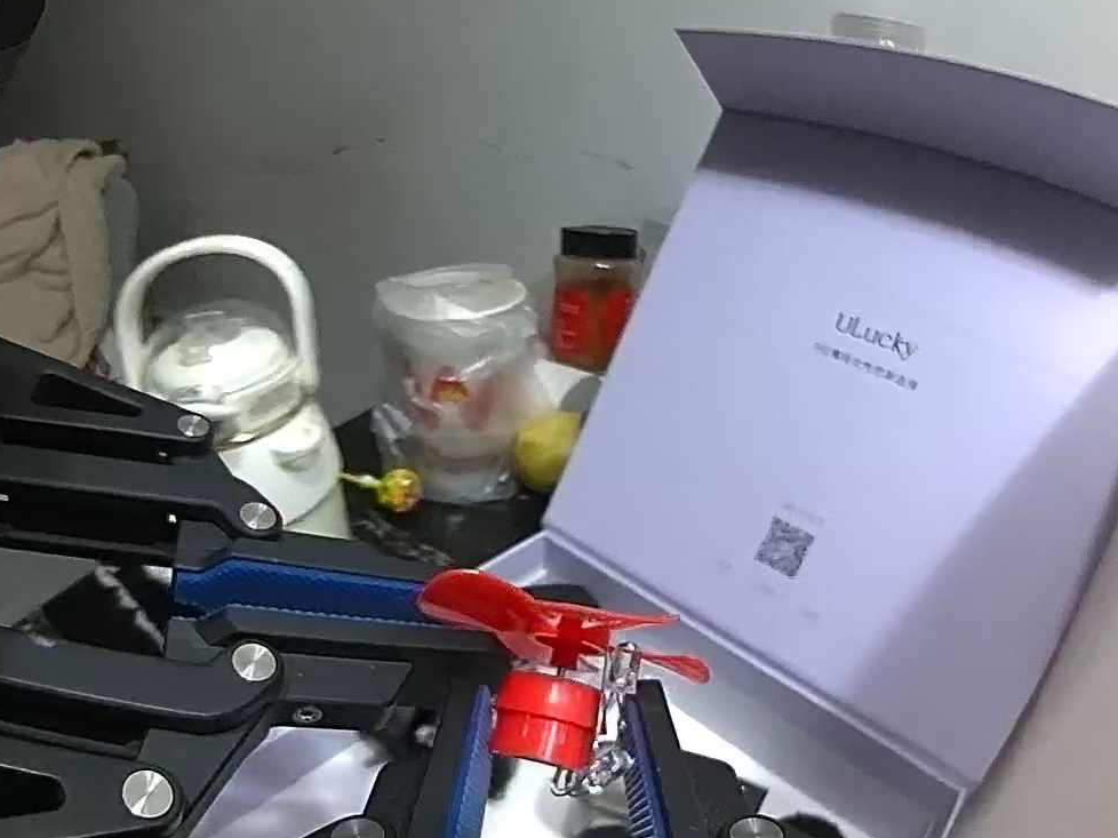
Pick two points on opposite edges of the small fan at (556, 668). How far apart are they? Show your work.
Real span ≈ 2.8 cm
Opposite edges: (535, 760), (571, 604)
Apparent span = √((571 - 535)² + (760 - 604)²) = 160 px
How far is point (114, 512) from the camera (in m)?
0.110
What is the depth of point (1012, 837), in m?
0.177
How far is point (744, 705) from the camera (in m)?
0.278
